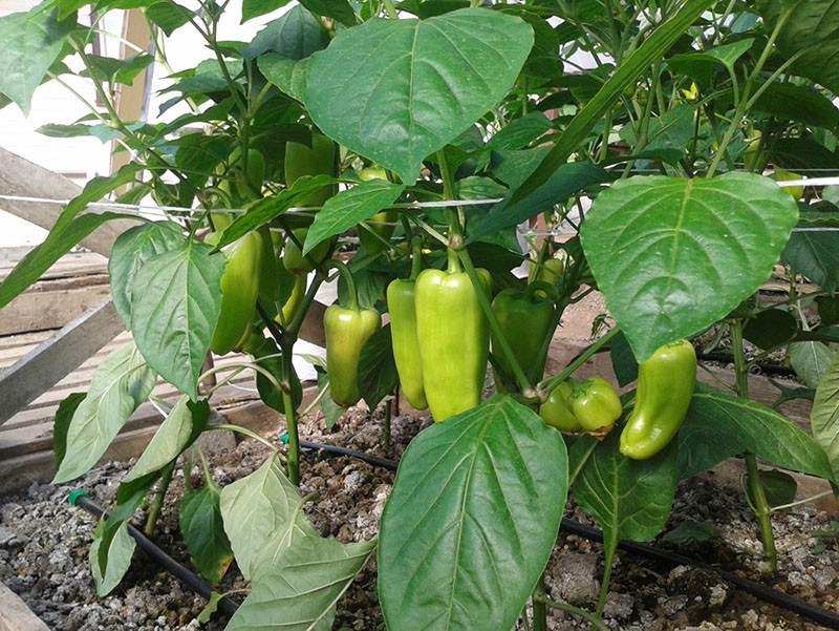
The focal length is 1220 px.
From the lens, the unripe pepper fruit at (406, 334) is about 37.0 in away.
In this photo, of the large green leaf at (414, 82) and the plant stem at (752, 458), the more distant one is the plant stem.
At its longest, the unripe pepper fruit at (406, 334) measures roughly 5.1 in.
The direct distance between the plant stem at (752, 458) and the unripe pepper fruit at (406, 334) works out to 15.0 in.
